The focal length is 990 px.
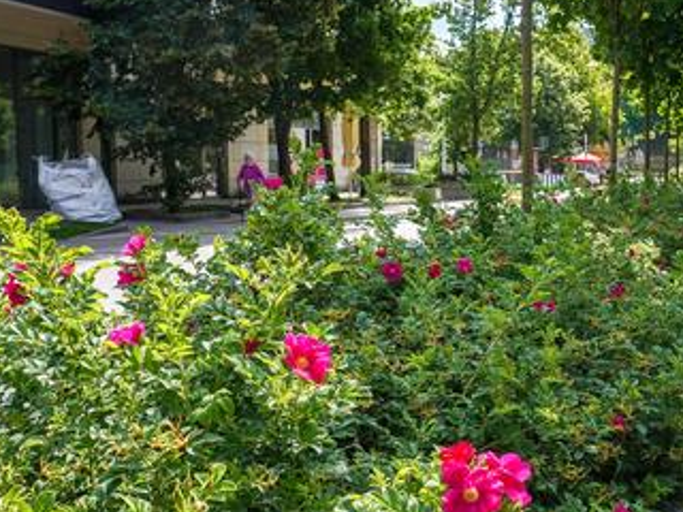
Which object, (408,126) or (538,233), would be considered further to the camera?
(408,126)

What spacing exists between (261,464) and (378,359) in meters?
1.14

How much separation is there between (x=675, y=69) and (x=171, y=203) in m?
11.8

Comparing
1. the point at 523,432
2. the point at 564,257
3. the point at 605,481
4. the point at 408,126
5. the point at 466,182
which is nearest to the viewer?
the point at 523,432

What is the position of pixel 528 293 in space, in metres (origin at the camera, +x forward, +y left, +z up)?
(3.91, -0.75, -0.15)

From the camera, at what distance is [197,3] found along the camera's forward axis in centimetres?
2222

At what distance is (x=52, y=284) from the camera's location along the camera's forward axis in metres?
2.92

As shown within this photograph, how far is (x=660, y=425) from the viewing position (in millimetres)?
3771

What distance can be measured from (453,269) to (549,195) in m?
3.42

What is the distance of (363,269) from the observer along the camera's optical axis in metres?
4.61

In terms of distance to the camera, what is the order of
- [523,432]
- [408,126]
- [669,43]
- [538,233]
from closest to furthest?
[523,432] < [538,233] < [669,43] < [408,126]

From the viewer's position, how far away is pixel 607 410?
130 inches

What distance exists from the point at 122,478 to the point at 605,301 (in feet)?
8.99

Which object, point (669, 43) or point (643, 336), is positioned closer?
point (643, 336)

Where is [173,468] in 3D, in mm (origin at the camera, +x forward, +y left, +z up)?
(2090, 339, -434)

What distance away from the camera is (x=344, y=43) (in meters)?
28.1

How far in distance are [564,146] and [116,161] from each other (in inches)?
2164

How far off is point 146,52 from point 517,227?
16848mm

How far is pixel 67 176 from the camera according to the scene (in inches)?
840

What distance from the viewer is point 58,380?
104 inches

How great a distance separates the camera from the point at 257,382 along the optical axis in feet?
7.32

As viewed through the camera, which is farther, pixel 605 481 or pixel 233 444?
pixel 605 481

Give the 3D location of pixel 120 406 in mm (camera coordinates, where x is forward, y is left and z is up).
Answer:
(2325, 496, -340)
